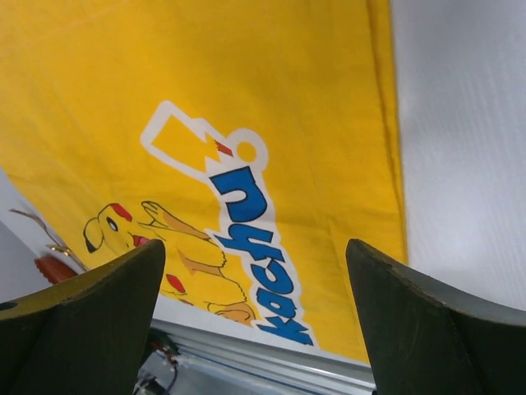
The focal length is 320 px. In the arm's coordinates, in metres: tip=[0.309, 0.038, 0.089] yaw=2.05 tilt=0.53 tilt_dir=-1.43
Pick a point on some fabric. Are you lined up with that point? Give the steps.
Fabric: at (225, 131)
Where the gripper would land: (311, 168)
Offset right in the picture ≈ -0.062 m
Offset up in the picture ≈ 0.009 m
Picture right, in the arm's axes = (cos(yaw), sin(yaw)) = (cos(2.05), sin(2.05)) = (-0.461, 0.887)
Picture up, in the arm's axes = (-sin(yaw), cos(yaw)) = (-0.887, -0.461)
Move = offset right × picture right + offset up × picture up = -0.062 × (-0.461, 0.887) + 0.009 × (-0.887, -0.461) = (0.021, -0.059) m
New position = tip + move = (0.309, 0.038) + (0.021, -0.059) = (0.330, -0.021) m
Length of the move = √(0.021² + (-0.059)²) = 0.063 m
Lined up (within 0.02 m)? 0.063 ≥ 0.02, so no
